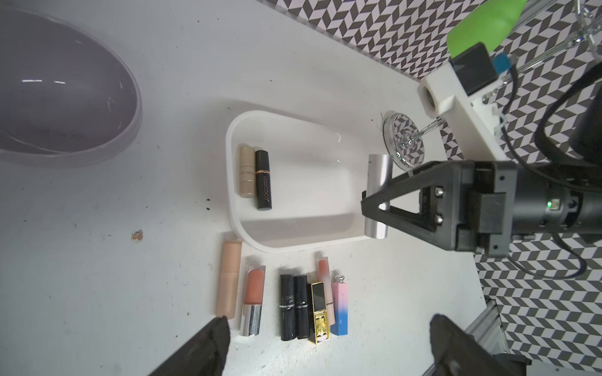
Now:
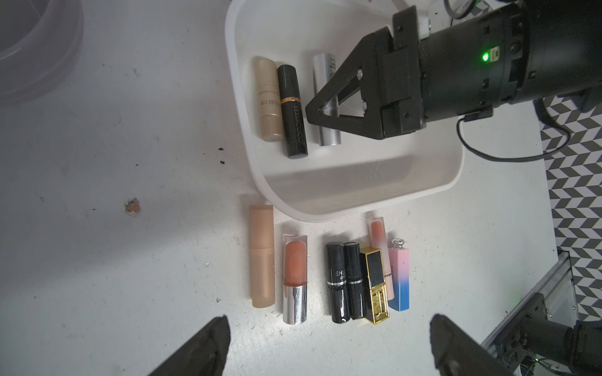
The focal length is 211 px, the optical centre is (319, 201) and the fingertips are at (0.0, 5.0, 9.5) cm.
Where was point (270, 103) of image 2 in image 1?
[248, 173]
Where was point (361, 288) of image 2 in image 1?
[306, 312]
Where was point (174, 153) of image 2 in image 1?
[174, 200]
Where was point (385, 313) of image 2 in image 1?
[326, 336]
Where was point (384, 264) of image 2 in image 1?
[326, 293]
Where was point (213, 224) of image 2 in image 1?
[194, 253]
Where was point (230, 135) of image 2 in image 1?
[217, 191]
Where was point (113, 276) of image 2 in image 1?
[111, 286]
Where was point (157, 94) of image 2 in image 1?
[170, 162]
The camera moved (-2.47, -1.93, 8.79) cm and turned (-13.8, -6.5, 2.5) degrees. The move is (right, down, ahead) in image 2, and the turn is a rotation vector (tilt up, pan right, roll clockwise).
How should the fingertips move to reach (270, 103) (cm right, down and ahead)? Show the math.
Same point in image 1: (248, 173)
Lens distortion: small, but non-square pixels can throw off triangulation
Estimated depth ≈ 20.4 cm
Right of the camera ≈ -4.7 cm
Down from the camera ≈ -9.0 cm
Offset = (right, down, depth) − fingertips = (-4.7, -9.0, 20.4) − (0.0, 5.0, 9.5) = (-4.7, -14.0, 10.9) cm
Would closing now pinch that exact spot? no
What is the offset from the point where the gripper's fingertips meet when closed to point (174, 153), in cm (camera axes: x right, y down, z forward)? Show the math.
Same point in image 1: (174, 200)
Lens distortion: small
Corrected for the turn = (174, 200) rotated by (13.8, 6.5, -2.5) degrees = (203, 156)
Disparity in x = 203 − 174 = 29 px
Pixels from centre = 203 − 319 = -116 px
Depth = (focal length × move right − pixels from centre × move ahead) ÷ disparity = (211 × (-2.47) − (-116) × 8.79) ÷ 29 = (-521.17 − (-1019.64)) ÷ 29 = 498.47 ÷ 29 = 17.2 cm
Right of the camera ≈ -11.9 cm
Down from the camera ≈ -3.7 cm
Offset = (right, down, depth) − fingertips = (-11.9, -3.7, 17.2) − (0.0, 5.0, 9.5) = (-11.9, -8.7, 7.7) cm
Would closing now pinch that exact spot? no
